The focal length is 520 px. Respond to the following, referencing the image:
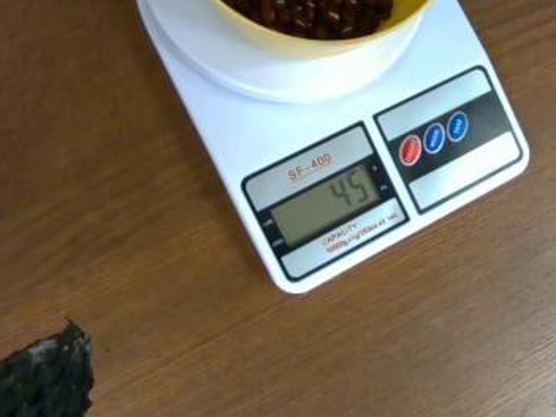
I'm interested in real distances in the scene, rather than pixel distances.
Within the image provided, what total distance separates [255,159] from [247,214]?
2.7 centimetres

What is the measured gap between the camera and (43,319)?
26.0cm

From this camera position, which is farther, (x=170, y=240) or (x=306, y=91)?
(x=170, y=240)

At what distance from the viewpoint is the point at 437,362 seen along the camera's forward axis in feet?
0.869

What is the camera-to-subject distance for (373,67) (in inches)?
9.58

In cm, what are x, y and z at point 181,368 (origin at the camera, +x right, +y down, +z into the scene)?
(-4.6, 7.7, 26.0)

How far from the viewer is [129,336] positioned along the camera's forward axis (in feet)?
0.854

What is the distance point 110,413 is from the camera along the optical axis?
0.842 ft

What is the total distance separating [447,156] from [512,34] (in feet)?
0.312

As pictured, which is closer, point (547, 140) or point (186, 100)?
point (186, 100)

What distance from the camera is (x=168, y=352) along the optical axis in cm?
26.0

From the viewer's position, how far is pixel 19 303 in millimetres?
260

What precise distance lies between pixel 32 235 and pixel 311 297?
13.9 cm

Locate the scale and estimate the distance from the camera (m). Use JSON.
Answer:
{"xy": [243, 137], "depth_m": 0.248}

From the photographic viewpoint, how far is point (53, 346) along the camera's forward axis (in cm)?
9.1

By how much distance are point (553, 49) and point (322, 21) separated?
15.6 centimetres

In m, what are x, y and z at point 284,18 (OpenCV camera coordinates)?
(0.003, -0.085, 0.226)

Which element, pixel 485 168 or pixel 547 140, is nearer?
pixel 485 168
